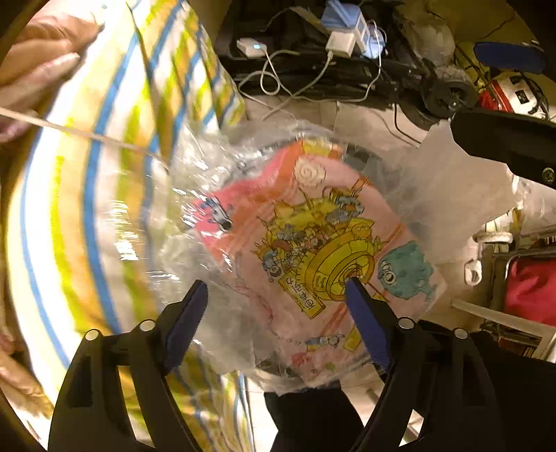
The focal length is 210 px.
How far back from the lens is the pink printed wrapper at 312,243 in inches?
~6.1 inches
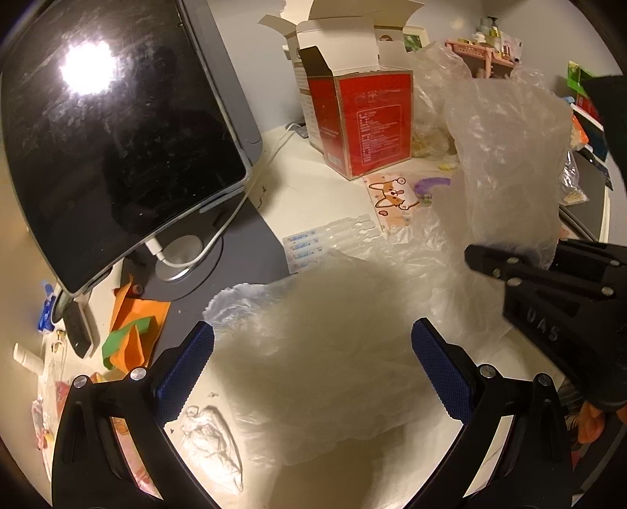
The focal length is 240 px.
How far back from the lens is the small crumpled white scrap at 211,442 in inches?
~4.7 inches
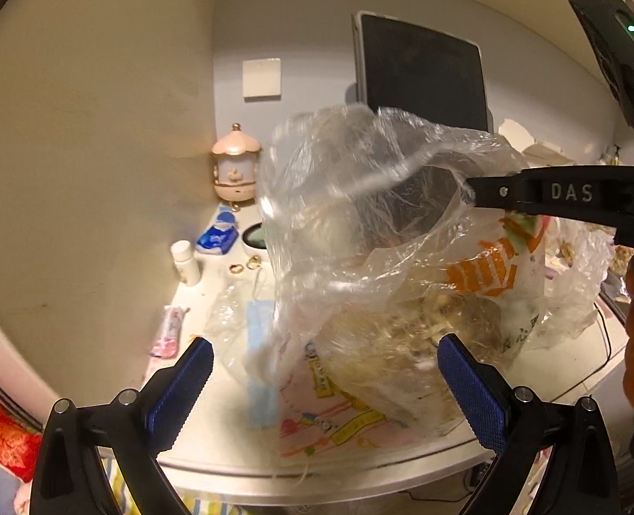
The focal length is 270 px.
How far back from the lens is the white desk at 220,444 in inches?
~7.7 inches
